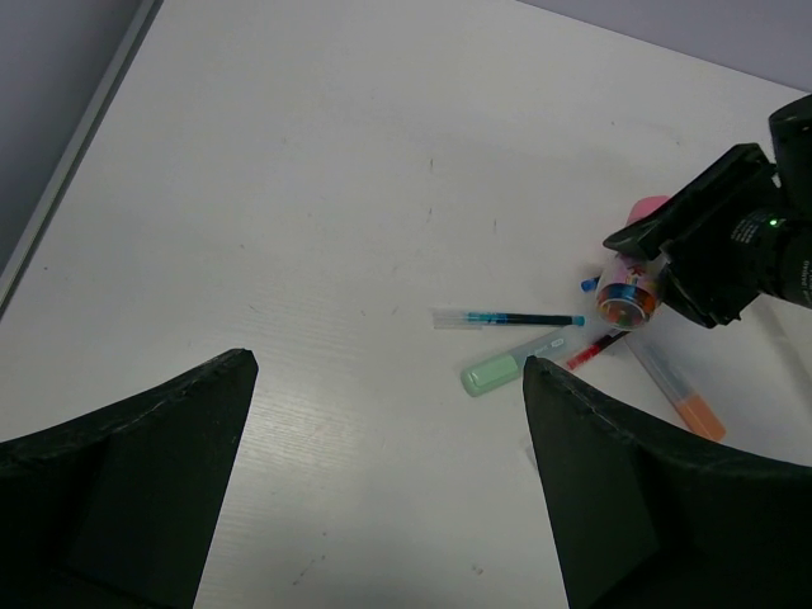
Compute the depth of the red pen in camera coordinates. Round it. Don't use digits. forty-five centimetres
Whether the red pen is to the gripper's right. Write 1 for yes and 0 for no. 1
